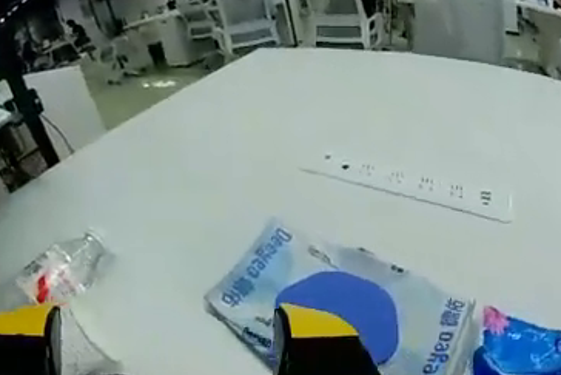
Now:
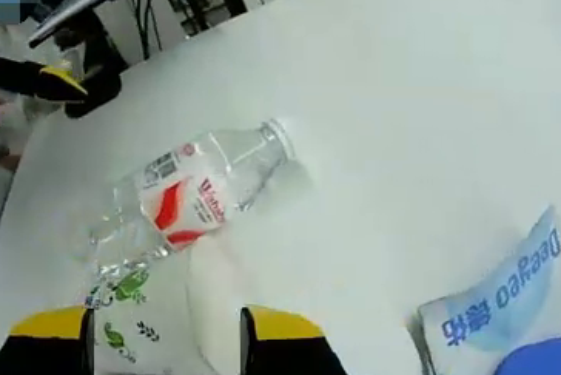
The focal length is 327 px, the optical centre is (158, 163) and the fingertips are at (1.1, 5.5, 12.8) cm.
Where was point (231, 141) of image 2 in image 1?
[69, 247]
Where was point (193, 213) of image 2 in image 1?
[57, 291]
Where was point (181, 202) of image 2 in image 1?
[49, 285]
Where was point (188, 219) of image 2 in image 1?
[55, 295]
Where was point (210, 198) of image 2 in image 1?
[65, 279]
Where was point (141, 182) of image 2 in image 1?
[21, 280]
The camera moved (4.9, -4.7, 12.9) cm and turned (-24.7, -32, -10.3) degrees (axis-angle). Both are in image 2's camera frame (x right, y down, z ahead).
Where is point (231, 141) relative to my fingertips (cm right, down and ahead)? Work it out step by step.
Match in image 1: (69, 247)
Lens distortion: too large to triangulate
Estimated depth ≈ 20.5 cm
Right of the camera = (x - centre x) × depth / focal length = (231 - 158) × 20.5 / 327 = 4.6 cm
Down from the camera = (y - centre y) × depth / focal length = (141 - 163) × 20.5 / 327 = -1.4 cm
Offset = (right, down, depth) - fingertips = (4.6, -1.4, 20.5) - (1.1, 5.5, 12.8) = (3.5, -6.9, 7.7) cm
Between the fingers? no
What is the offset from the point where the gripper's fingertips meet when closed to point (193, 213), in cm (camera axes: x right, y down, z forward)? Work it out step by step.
Match in image 1: (57, 291)
Lens distortion: too large to triangulate
Estimated depth ≈ 19.3 cm
Right of the camera = (x - centre x) × depth / focal length = (193 - 158) × 19.3 / 327 = 2.1 cm
Down from the camera = (y - centre y) × depth / focal length = (213 - 163) × 19.3 / 327 = 3.0 cm
Offset = (right, down, depth) - fingertips = (2.1, 3.0, 19.3) - (1.1, 5.5, 12.8) = (1.0, -2.5, 6.5) cm
Between the fingers? no
